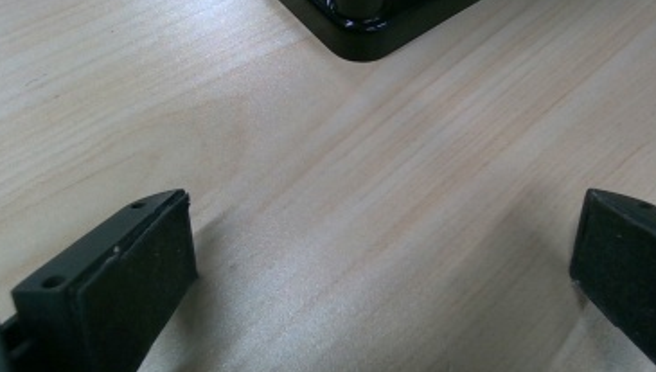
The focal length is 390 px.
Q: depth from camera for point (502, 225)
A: 101 millimetres.
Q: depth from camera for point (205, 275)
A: 98 millimetres.
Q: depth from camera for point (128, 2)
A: 139 millimetres.
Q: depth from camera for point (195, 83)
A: 122 millimetres.
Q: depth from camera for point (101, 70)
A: 126 millimetres.
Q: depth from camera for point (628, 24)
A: 130 millimetres.
